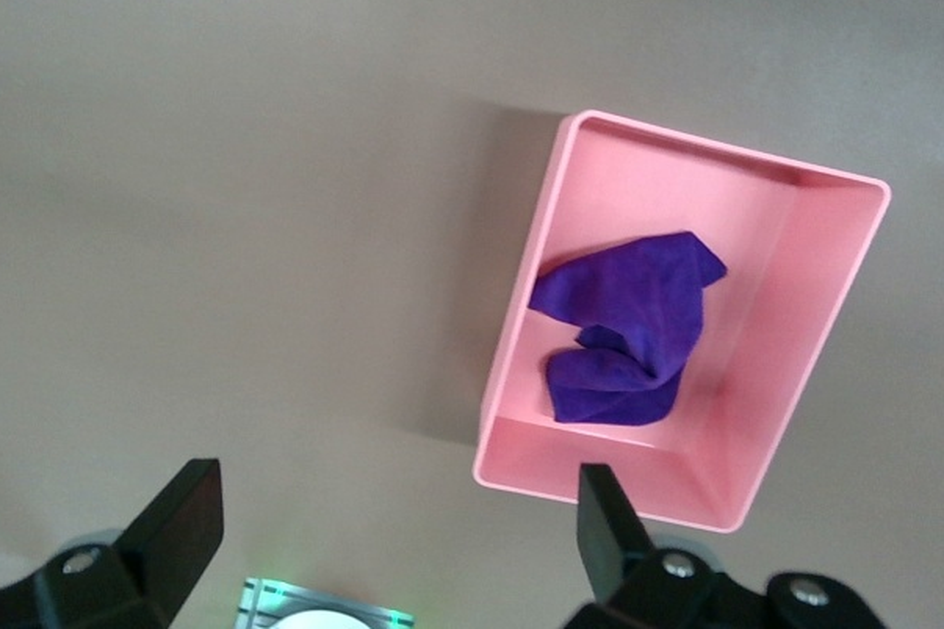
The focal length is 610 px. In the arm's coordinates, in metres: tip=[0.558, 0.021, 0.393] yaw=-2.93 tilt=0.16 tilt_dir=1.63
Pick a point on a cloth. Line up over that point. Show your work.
Cloth: pixel (633, 293)
Spot straight below the gripper: (440, 203)
Offset right in the image ≈ 0.167 m
Offset up in the image ≈ -0.074 m
Image right, in the arm's axes = (cos(yaw), sin(yaw)) = (cos(-2.93), sin(-2.93)) = (-0.978, -0.210)
Image up, in the arm's axes = (-sin(yaw), cos(yaw)) = (0.210, -0.978)
Move = offset right × image right + offset up × image up = 0.167 × (-0.978, -0.210) + (-0.074) × (0.210, -0.978) = (-0.179, 0.037) m
Goal = tip + move = (0.558, 0.021) + (-0.179, 0.037) = (0.379, 0.058) m
Length of the move = √((-0.179)² + 0.037²) = 0.183 m
Lined up before moving (within 0.02 m)? 0.183 ≥ 0.02, so no
